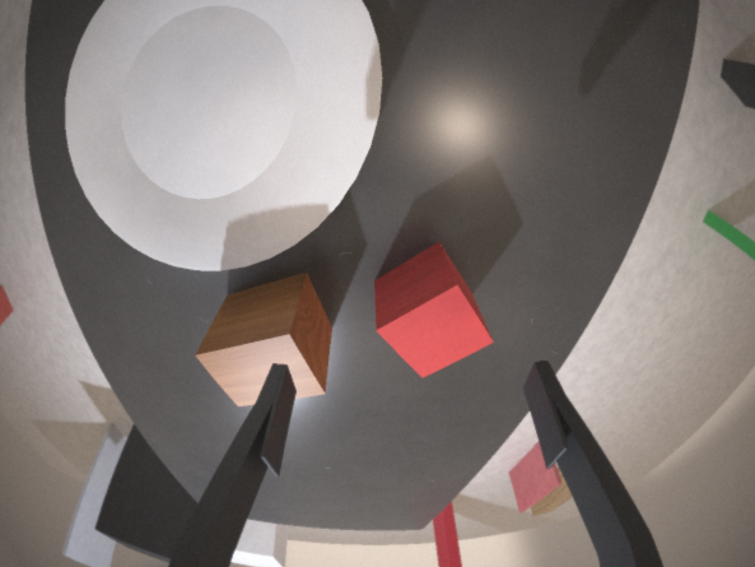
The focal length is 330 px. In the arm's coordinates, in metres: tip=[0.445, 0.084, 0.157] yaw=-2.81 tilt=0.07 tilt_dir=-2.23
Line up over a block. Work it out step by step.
Block: pixel (429, 312)
Spot straight below the gripper: (395, 257)
Gap right in the picture ≈ 0.016 m
Gap up in the picture ≈ -0.006 m
Picture right, in the arm's axes = (cos(yaw), sin(yaw)) = (cos(-2.81), sin(-2.81)) = (-0.946, -0.326)
Picture up, in the arm's axes = (-sin(yaw), cos(yaw)) = (0.326, -0.946)
Move = gap right × picture right + gap up × picture up = 0.016 × (-0.946, -0.326) + (-0.006) × (0.326, -0.946) = (-0.017, 0.000) m
Target = tip + move = (0.445, 0.084) + (-0.017, 0.000) = (0.428, 0.084) m
Length of the move = √((-0.017)² + 0.000²) = 0.017 m
Already lined up (within 0.02 m)? 0.017 < 0.02, so yes
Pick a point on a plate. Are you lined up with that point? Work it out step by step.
Plate: pixel (222, 121)
Spot straight below the gripper: (395, 257)
Gap right in the picture ≈ -0.103 m
Gap up in the picture ≈ 0.102 m
Picture right, in the arm's axes = (cos(yaw), sin(yaw)) = (cos(-2.81), sin(-2.81)) = (-0.946, -0.326)
Picture up, in the arm's axes = (-sin(yaw), cos(yaw)) = (0.326, -0.946)
Move = gap right × picture right + gap up × picture up = -0.103 × (-0.946, -0.326) + 0.102 × (0.326, -0.946) = (0.131, -0.063) m
Target = tip + move = (0.445, 0.084) + (0.131, -0.063) = (0.576, 0.021) m
Length of the move = √(0.131² + (-0.063)²) = 0.145 m
Lined up (within 0.02 m)? 0.145 ≥ 0.02, so no
